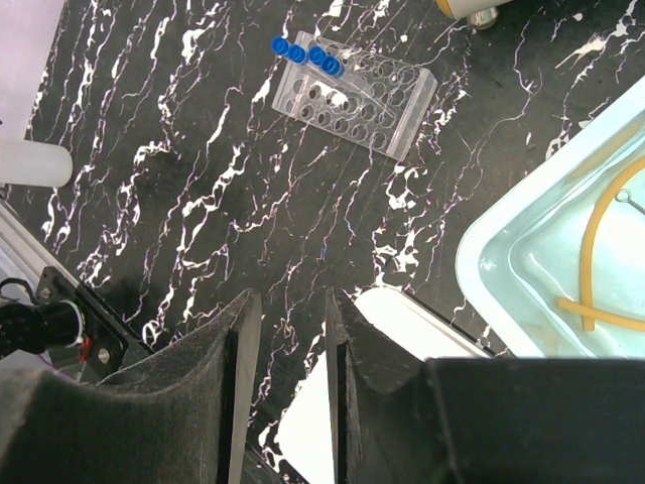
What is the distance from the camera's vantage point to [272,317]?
465 millimetres

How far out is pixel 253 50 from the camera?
46.8 centimetres

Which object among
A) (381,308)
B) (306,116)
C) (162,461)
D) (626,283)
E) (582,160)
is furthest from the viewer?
(306,116)

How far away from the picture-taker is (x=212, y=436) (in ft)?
0.289

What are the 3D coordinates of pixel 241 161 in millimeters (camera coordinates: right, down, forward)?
(-89, -88, 478)

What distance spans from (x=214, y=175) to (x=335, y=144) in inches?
6.03

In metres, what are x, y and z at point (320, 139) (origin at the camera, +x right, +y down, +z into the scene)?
(-0.002, -0.101, 0.435)

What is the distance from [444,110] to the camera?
38.1 cm

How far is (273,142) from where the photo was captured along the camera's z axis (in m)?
0.459

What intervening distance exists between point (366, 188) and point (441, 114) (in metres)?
0.092

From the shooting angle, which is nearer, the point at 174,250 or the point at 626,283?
the point at 626,283

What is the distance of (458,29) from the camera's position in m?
0.375

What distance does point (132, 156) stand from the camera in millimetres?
555

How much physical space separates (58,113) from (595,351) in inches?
27.95

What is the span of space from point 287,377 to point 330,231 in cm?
16.1

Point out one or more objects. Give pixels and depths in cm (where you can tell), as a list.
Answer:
- clear tube rack (354, 96)
- tan tubing coil (588, 253): 33.1 cm

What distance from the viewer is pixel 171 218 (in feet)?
1.727

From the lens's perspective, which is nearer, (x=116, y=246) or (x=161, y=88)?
(x=161, y=88)
